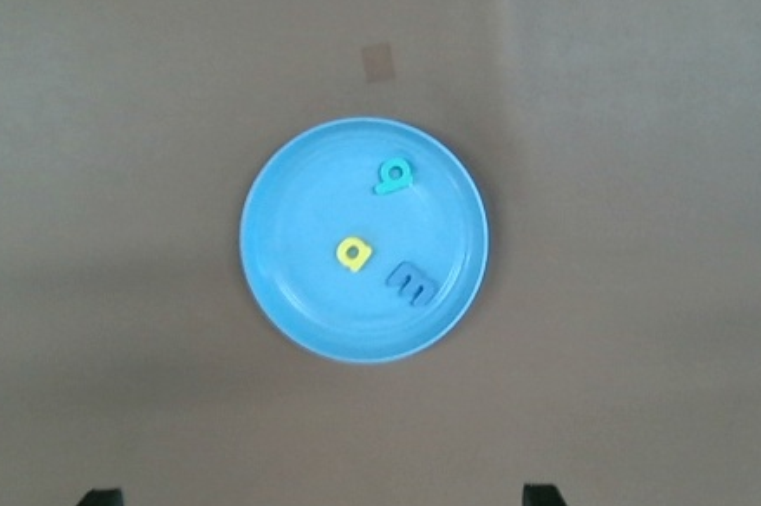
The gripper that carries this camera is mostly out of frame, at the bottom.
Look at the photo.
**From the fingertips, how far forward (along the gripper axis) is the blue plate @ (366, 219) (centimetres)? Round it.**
Still 39 centimetres.

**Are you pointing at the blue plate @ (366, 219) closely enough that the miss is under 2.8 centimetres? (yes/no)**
no

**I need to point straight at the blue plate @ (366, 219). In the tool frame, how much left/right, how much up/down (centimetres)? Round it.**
You'd move 1 centimetre to the right and 5 centimetres up.

